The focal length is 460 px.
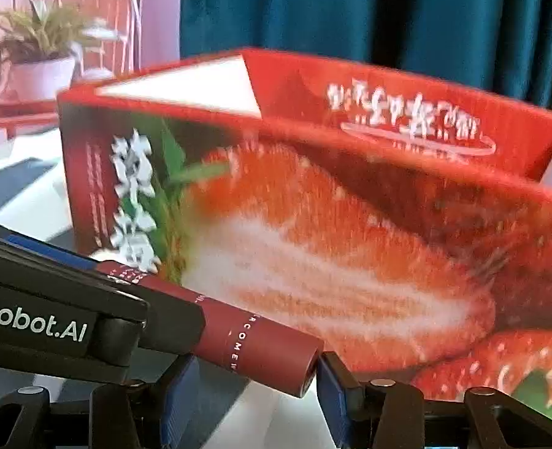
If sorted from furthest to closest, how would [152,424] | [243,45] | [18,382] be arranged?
[243,45] > [18,382] > [152,424]

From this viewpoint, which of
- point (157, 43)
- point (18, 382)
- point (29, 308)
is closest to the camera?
point (29, 308)

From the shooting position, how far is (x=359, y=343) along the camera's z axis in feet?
0.684

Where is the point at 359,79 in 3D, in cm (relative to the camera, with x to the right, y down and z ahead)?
(7.1, -12.4, 37.6)

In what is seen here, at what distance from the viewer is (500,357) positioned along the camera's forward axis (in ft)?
0.589

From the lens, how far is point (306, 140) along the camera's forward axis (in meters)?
0.180

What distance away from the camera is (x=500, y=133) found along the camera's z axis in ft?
1.117

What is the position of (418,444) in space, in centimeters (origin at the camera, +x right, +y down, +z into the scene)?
(2.5, 3.7, 6.9)

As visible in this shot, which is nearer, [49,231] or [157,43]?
[49,231]

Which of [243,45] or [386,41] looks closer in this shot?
[386,41]

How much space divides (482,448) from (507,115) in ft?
1.097

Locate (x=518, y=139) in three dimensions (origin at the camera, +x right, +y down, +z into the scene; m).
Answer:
(0.199, -0.072, 0.335)

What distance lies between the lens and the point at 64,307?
72 millimetres

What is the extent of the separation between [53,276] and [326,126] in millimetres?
355

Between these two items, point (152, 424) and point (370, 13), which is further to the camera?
point (370, 13)

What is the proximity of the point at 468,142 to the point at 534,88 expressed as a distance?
23.4 centimetres

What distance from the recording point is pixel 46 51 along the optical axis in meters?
0.823

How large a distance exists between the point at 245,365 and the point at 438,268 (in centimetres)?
8.9

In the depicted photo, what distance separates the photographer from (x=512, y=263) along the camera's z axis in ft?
0.533

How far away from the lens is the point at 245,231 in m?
0.210

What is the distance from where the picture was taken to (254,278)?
0.717ft

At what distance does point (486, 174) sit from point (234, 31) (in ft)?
1.528

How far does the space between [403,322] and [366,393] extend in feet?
0.327
